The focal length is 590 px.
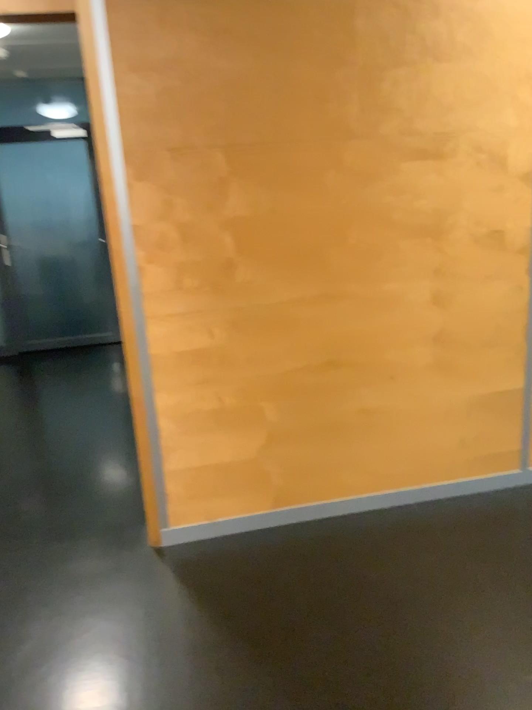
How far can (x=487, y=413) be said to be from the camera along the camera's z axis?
2.65 meters

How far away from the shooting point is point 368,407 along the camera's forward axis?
2516 mm

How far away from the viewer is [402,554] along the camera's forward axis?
225 centimetres

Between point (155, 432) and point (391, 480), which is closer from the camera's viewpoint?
point (155, 432)

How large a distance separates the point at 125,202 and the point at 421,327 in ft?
4.23

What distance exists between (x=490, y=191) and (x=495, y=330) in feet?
1.94

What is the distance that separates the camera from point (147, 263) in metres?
2.17

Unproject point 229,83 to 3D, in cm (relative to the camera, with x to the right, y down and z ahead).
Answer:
(-12, -93, 207)

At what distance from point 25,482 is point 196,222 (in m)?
1.75

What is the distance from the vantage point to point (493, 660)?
1.74 meters

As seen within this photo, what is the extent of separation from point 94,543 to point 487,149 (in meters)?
2.26

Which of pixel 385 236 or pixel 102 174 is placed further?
pixel 385 236

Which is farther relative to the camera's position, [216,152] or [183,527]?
[183,527]

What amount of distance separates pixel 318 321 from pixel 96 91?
3.79ft

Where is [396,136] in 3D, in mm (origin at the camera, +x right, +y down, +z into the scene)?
(500, -803, 2244)

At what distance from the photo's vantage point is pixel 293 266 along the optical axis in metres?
2.29

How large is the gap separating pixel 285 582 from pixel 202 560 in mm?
359

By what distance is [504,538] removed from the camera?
231cm

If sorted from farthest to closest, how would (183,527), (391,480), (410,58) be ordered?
(391,480) > (183,527) > (410,58)

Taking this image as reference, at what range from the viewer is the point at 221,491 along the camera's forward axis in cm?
247

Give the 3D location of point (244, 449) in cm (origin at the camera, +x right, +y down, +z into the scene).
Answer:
(-9, 42, 244)

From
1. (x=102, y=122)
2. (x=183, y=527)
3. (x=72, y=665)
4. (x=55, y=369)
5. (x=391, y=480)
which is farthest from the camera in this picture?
(x=55, y=369)

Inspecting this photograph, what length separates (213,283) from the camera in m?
2.24
